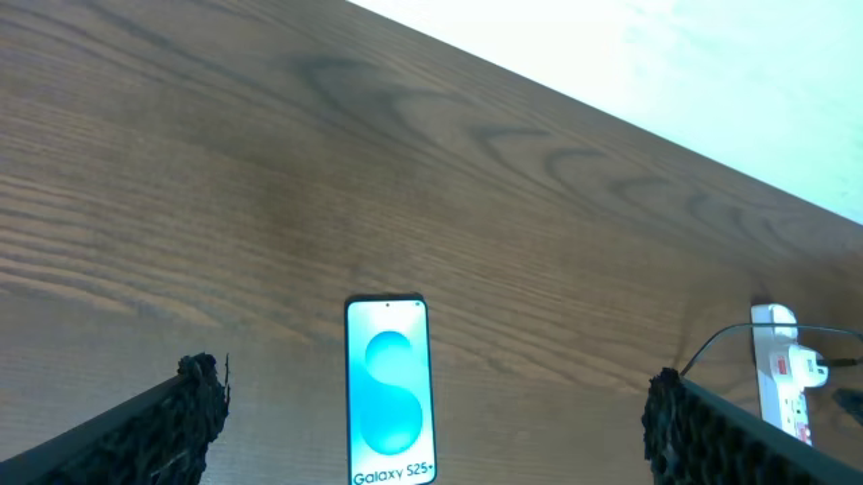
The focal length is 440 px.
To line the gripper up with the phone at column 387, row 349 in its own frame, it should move 4 cm to the left and 18 cm down.
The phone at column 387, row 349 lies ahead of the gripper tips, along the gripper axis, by 23 cm.
